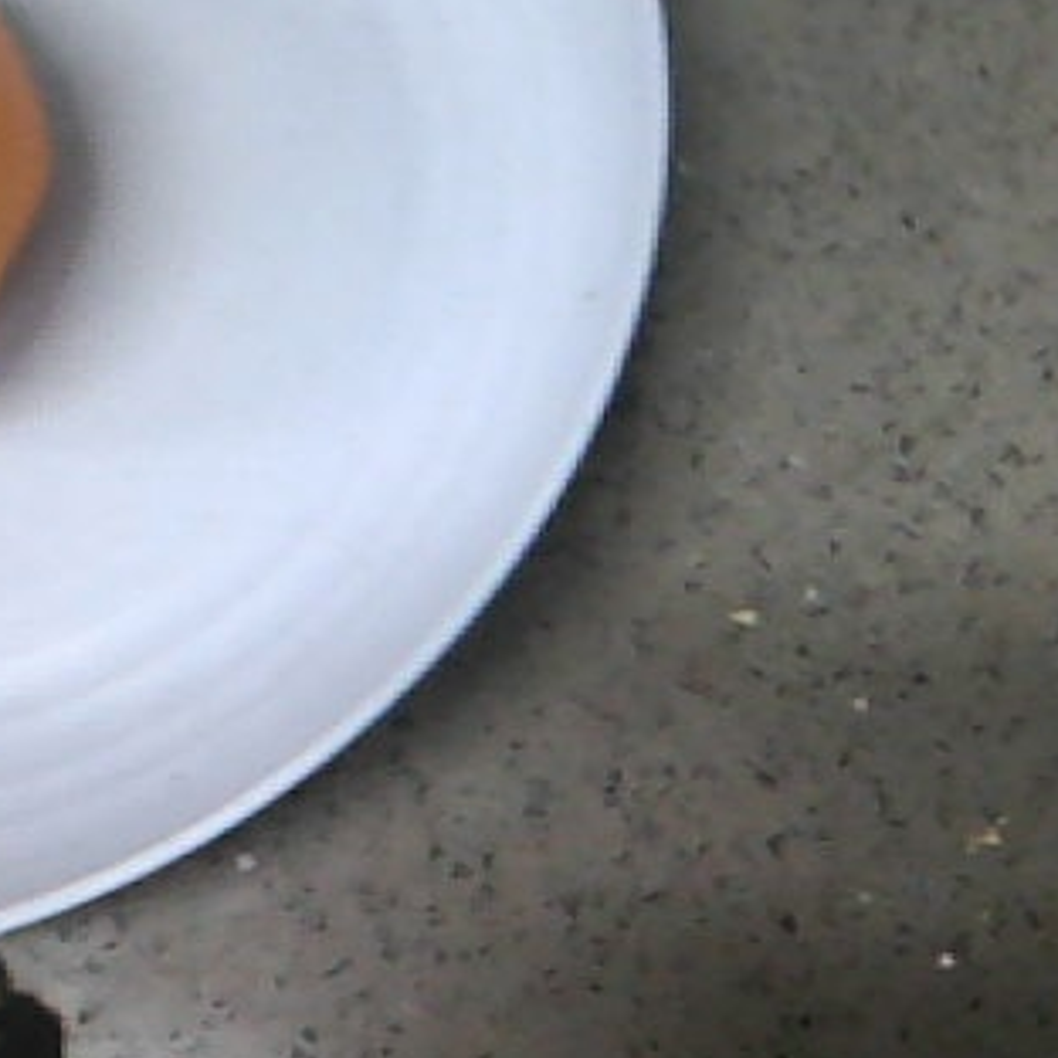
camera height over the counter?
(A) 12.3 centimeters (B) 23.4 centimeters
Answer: B
